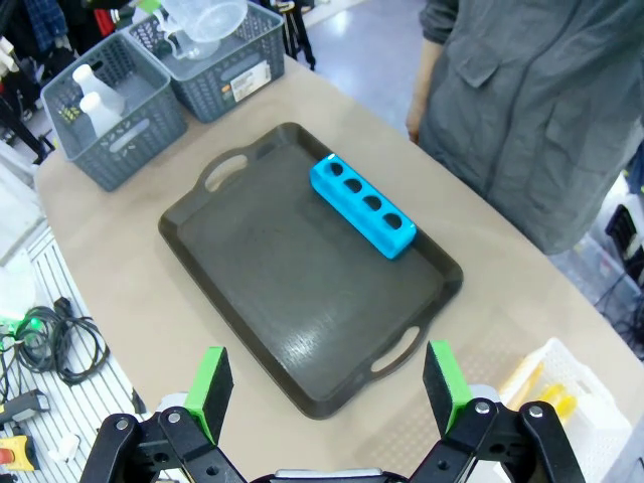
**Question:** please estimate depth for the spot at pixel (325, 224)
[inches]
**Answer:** It's 21.3 inches away.

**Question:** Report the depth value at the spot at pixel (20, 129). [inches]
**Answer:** Close to 58.1 inches.

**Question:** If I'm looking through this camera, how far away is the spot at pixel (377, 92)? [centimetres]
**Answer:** The depth is 183.6 centimetres.

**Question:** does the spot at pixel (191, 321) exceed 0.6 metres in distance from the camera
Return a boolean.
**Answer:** false

